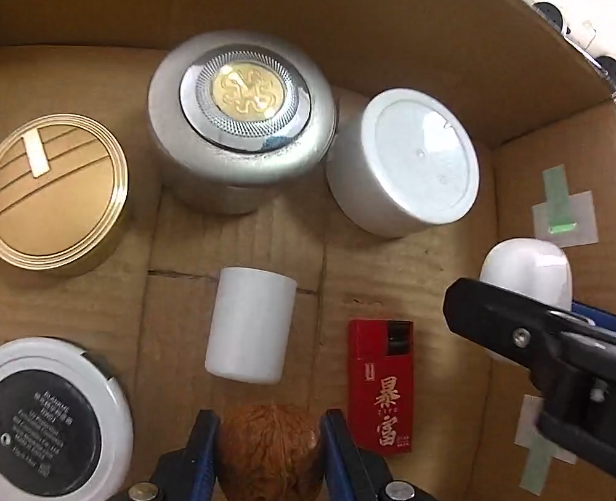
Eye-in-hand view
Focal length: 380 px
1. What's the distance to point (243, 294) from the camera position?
Approximately 0.151 m
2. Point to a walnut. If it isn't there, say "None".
(270, 469)
